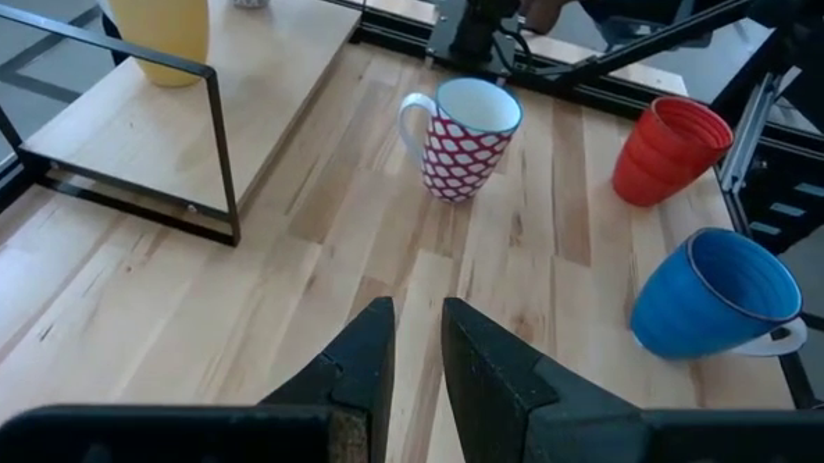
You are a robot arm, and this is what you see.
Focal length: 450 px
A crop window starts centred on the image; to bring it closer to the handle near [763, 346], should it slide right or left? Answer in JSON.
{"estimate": "right"}
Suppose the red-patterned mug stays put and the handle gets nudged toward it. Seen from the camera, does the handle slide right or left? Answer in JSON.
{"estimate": "left"}
